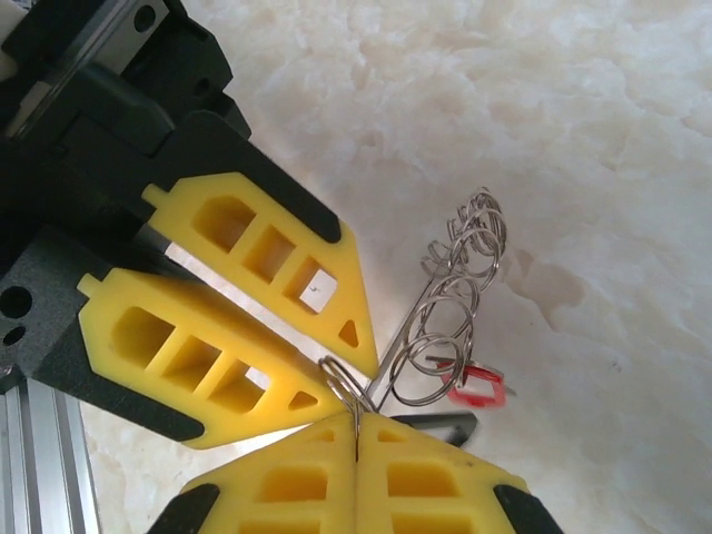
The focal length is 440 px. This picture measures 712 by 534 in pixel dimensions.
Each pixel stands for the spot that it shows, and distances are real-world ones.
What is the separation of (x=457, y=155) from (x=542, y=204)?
0.200ft

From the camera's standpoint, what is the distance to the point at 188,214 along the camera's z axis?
0.293ft

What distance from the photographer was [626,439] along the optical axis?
183mm

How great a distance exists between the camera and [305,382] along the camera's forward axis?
10.0 centimetres

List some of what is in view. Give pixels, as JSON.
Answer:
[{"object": "keyring", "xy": [475, 235]}]

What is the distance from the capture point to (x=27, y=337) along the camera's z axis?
0.283 ft

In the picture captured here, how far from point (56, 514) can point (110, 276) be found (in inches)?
10.36

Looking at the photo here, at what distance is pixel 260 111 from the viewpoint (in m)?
0.349

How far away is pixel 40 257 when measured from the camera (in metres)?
0.086

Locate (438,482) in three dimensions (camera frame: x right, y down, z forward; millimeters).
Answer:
(14, 35, 72)

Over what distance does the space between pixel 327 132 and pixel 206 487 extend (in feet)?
0.929

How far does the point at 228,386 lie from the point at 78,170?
0.181 ft

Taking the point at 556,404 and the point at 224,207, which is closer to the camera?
the point at 224,207

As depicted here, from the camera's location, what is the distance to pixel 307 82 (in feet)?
1.131

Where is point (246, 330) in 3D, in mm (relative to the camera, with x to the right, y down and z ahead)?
(-26, 14, 103)

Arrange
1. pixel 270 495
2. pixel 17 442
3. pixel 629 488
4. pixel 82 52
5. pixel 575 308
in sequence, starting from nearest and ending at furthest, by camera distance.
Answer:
pixel 270 495 < pixel 82 52 < pixel 629 488 < pixel 575 308 < pixel 17 442

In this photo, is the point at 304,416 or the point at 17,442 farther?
the point at 17,442

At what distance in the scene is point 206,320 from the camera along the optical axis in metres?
0.093
